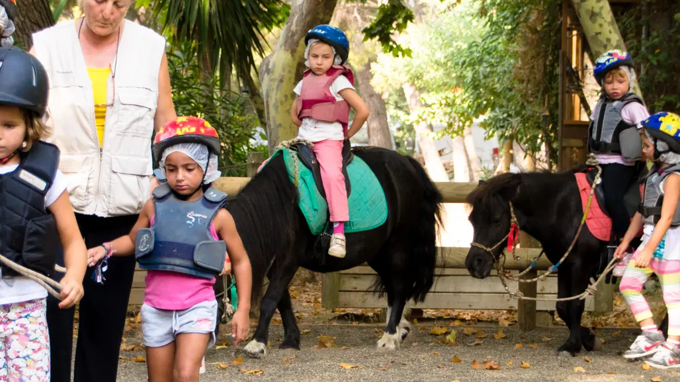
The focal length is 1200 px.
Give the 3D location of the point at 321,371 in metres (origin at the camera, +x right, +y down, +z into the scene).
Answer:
(-0.12, 1.16, 7.63)

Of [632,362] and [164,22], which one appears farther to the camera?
[164,22]

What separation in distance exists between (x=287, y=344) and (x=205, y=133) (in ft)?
13.6

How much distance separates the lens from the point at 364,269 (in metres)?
9.98

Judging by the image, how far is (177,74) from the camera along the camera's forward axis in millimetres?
12309

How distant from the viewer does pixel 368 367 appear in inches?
309

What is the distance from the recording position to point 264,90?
10.8 m

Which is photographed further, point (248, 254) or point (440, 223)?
point (440, 223)

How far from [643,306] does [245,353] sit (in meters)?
2.75

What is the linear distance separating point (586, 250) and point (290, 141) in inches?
89.8

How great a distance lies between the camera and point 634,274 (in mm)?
8227

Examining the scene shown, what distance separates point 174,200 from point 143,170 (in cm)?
18

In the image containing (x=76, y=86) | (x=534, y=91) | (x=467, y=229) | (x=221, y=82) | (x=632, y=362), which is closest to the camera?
(x=76, y=86)

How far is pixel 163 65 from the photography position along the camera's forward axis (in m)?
5.03

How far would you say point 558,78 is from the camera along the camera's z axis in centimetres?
1700

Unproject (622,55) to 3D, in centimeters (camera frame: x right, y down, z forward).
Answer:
(192, -93, 835)

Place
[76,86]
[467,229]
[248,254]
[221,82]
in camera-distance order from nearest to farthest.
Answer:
[76,86]
[248,254]
[221,82]
[467,229]

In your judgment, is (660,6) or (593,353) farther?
(660,6)

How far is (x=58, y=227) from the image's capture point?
3892 mm

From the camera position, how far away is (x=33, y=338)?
12.4ft

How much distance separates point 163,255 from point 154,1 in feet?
32.2

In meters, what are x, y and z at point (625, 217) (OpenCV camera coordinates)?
(2.01, 0.19, 8.59)

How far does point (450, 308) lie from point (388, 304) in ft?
3.84
